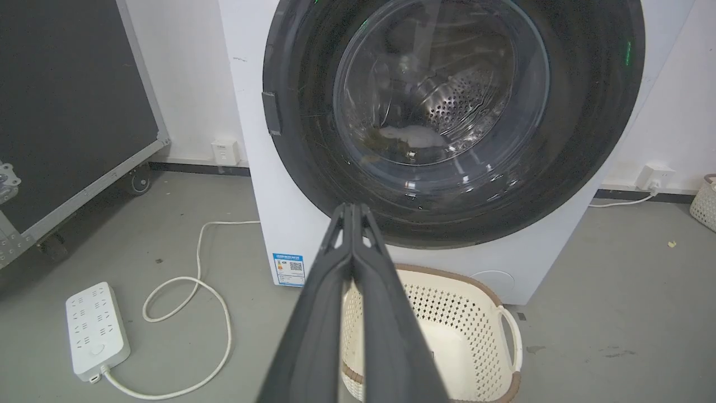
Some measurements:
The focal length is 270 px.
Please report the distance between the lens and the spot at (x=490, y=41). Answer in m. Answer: About 0.374 m
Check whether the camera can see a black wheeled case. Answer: Yep
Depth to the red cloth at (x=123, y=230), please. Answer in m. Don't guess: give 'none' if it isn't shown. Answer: none
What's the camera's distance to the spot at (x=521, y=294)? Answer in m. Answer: About 0.634 m
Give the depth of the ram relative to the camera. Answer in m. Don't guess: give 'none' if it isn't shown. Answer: none
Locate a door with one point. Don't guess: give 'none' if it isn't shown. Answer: (x=448, y=100)
